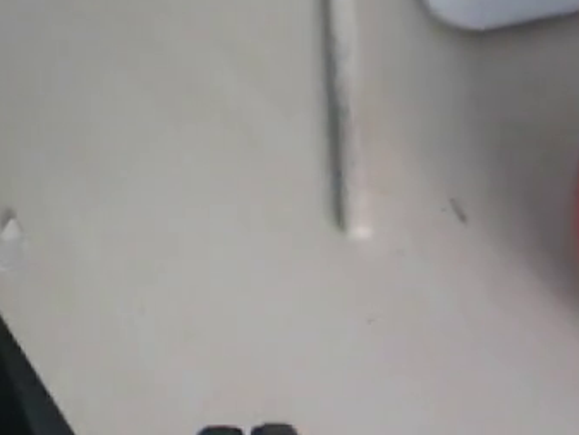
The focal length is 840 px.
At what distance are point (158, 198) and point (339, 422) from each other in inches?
6.07

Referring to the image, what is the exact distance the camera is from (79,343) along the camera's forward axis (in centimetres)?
44.0

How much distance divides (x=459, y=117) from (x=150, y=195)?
165 millimetres

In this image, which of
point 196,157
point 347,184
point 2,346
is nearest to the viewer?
point 347,184

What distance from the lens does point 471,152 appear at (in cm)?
39.4

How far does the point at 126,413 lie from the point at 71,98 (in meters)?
0.189

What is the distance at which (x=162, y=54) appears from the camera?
0.476m

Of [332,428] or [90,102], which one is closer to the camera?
[332,428]

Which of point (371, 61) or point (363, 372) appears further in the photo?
point (371, 61)

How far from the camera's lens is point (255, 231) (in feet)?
1.385

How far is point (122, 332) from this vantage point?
0.432m

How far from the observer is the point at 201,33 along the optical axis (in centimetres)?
47.0

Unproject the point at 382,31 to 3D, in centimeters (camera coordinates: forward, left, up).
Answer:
(43.0, -4.6, 9.2)

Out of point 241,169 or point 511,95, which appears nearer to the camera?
point 511,95

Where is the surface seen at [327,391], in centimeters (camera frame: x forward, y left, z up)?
(38.4, -1.7, -7.9)

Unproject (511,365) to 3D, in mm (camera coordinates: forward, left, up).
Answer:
(359, -92, -62)

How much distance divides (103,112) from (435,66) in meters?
0.187

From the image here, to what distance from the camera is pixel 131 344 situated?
42.8cm

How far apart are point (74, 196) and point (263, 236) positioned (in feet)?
0.395

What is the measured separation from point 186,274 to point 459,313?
0.139 meters

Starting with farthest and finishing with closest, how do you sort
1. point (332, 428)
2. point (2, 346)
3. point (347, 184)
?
point (2, 346) → point (347, 184) → point (332, 428)

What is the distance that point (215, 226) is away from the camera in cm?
43.1

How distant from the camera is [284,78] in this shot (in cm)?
44.3
